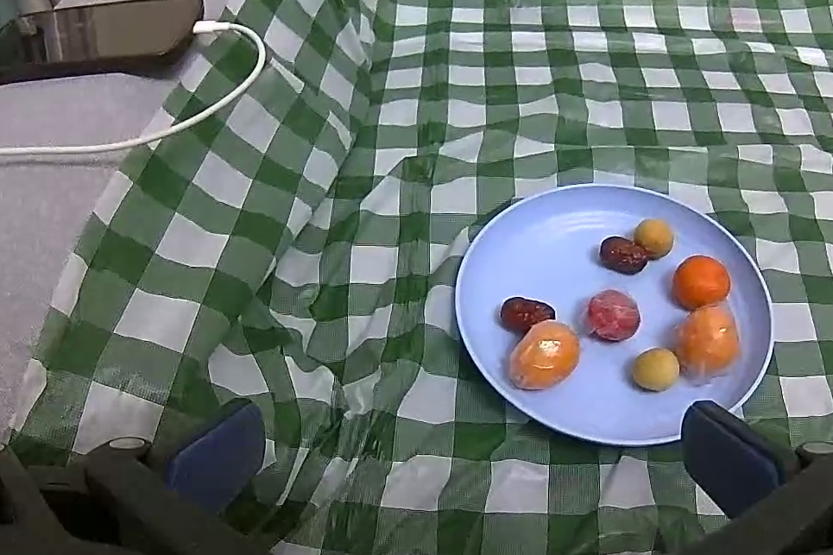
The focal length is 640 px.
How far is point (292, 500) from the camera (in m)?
0.300
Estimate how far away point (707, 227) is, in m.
0.426
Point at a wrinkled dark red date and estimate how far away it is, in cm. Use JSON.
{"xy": [522, 314], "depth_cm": 38.5}
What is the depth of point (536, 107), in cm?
54.6
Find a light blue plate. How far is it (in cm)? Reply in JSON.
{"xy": [537, 248], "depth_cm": 43.4}
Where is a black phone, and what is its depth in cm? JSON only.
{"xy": [143, 38], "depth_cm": 34.1}
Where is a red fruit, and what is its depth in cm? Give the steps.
Location: (614, 318)
Endpoints: (586, 315), (640, 315)
Span in the image = 640 − 586 = 54 px
Physical span ≈ 3.3 cm
Depth = focal length × physical span ÷ span in the image = 640 × 3.3 ÷ 54 = 39.1 cm
